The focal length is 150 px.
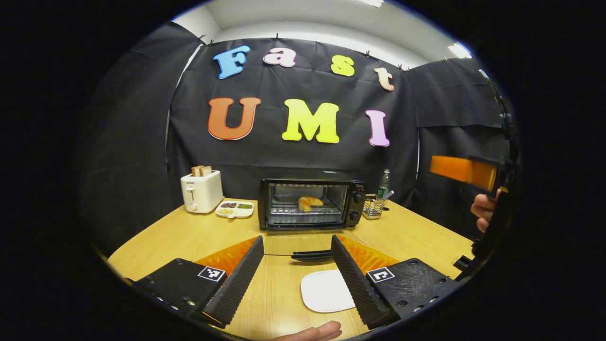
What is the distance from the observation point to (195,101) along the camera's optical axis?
614mm

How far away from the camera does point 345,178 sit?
48.2 cm

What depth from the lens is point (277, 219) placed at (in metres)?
0.442

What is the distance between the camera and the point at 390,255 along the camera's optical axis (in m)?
0.299

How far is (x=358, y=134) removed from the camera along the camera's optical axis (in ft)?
2.788

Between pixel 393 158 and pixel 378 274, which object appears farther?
pixel 393 158

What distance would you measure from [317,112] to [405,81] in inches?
34.80

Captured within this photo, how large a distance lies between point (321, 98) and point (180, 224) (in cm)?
101.9

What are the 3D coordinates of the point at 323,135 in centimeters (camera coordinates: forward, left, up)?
(85.4, -13.3, 25.7)

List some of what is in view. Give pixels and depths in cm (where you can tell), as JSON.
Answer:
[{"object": "white plate", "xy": [324, 290]}, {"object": "electric oven", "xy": [310, 204], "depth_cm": 49.2}, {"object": "door handle", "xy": [310, 255], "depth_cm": 29.8}, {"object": "wooden table", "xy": [184, 234], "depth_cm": 31.4}]

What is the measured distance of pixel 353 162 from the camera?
0.858 metres

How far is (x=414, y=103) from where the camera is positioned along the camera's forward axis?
80.2cm

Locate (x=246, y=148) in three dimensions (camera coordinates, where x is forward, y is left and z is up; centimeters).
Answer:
(76.7, 29.4, 15.8)

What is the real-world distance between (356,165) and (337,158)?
0.127 m

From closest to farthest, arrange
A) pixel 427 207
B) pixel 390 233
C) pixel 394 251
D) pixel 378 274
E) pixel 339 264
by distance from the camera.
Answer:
pixel 378 274 < pixel 339 264 < pixel 394 251 < pixel 390 233 < pixel 427 207

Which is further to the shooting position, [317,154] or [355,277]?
[317,154]

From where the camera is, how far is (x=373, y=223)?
0.495m

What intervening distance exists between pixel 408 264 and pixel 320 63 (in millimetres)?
1188
